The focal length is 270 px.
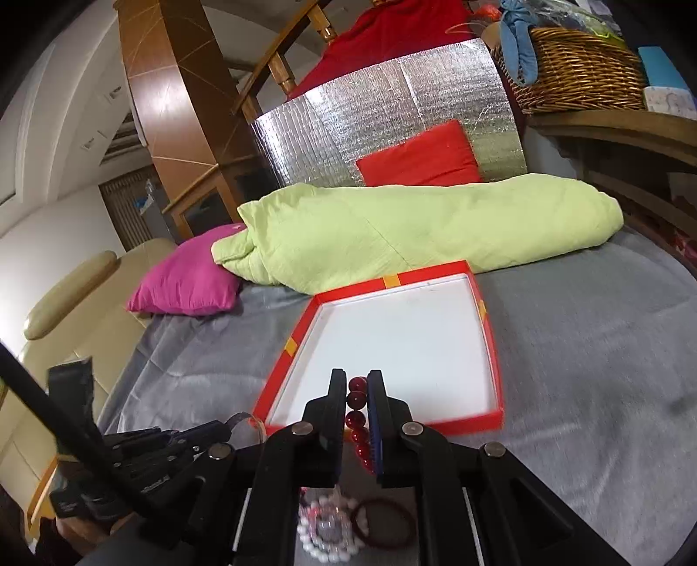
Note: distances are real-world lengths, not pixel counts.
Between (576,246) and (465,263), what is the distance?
204 mm

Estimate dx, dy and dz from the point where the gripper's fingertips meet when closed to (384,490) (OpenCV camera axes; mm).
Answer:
(25, 118, 57)

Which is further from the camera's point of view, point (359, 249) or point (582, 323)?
point (359, 249)

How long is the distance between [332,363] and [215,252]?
463 millimetres

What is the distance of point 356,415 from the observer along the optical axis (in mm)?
122

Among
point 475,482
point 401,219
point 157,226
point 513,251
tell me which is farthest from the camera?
point 157,226

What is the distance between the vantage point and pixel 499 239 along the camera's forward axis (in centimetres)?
35.9

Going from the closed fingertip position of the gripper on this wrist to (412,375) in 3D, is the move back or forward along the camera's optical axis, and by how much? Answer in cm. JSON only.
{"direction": "forward", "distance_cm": 15.0}

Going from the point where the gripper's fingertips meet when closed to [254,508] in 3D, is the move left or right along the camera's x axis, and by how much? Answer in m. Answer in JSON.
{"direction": "left", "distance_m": 0.024}

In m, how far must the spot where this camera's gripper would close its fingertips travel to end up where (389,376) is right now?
0.17

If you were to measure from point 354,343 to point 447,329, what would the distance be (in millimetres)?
127

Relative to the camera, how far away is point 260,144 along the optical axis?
97.0 centimetres

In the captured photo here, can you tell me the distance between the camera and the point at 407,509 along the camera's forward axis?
16.5 cm

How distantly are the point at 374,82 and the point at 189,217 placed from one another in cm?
98.1

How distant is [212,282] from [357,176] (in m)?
0.69

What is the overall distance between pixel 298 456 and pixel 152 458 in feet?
0.49

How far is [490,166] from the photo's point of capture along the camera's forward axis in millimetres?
777

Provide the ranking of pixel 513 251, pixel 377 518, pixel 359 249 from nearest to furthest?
pixel 377 518
pixel 513 251
pixel 359 249

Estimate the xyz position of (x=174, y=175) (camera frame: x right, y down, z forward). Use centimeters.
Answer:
(-81.0, -59.7, 90.9)

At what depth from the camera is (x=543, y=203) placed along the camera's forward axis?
1.065 ft

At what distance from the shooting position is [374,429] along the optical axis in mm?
84

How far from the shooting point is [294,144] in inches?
37.03

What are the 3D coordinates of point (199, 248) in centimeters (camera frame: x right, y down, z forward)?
(-45.7, -17.2, 68.8)

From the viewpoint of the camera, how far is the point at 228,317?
2.204 feet

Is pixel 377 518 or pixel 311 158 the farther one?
pixel 311 158

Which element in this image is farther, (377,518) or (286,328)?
(286,328)

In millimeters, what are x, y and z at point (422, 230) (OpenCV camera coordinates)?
(116, -127, 423)
